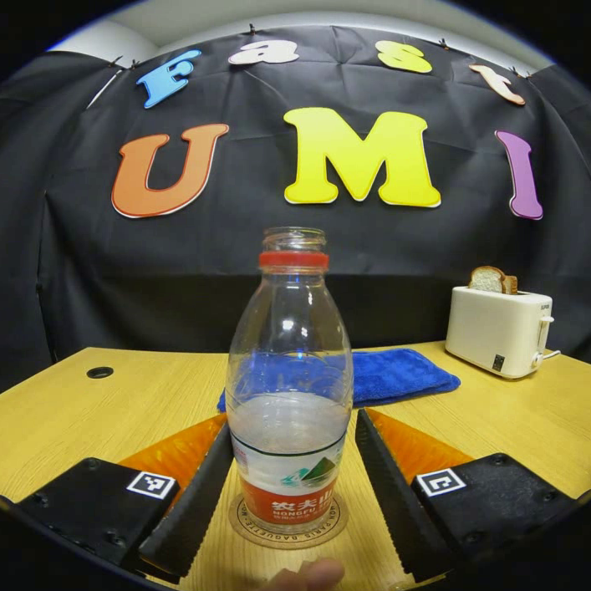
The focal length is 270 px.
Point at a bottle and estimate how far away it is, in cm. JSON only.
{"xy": [289, 383], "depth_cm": 10.0}
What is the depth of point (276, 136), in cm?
47.2
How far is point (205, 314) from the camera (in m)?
0.510
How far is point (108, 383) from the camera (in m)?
0.333
